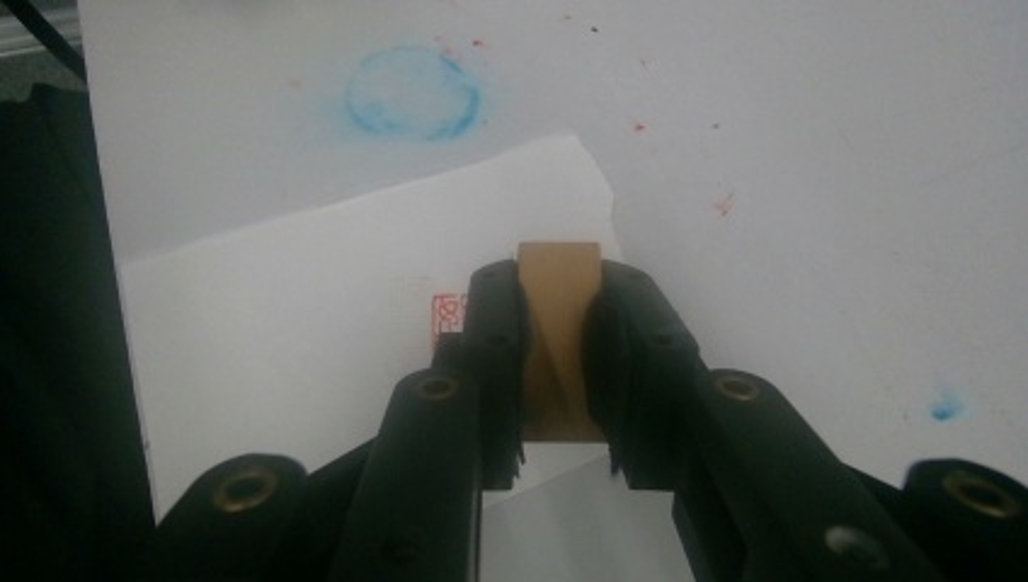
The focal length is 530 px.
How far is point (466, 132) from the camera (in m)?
0.190
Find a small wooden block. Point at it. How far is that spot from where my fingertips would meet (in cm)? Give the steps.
Where the fingertips would meet: pixel (554, 321), depth ≈ 11.2 cm
Small wooden block: pixel (558, 265), depth ≈ 9.9 cm
Forward = object depth - fingertip depth = 9.9 - 11.2 = -1.3 cm
Right of the fingertips ≈ 0.0 cm
Down from the fingertips ≈ -1.1 cm
Distance = sqrt(forward^2 + right^2 + down^2) = sqrt((-1.3)^2 + 0.0^2 + (-1.1)^2) = 1.7 cm
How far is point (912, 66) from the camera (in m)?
0.230
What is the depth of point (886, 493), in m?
0.064
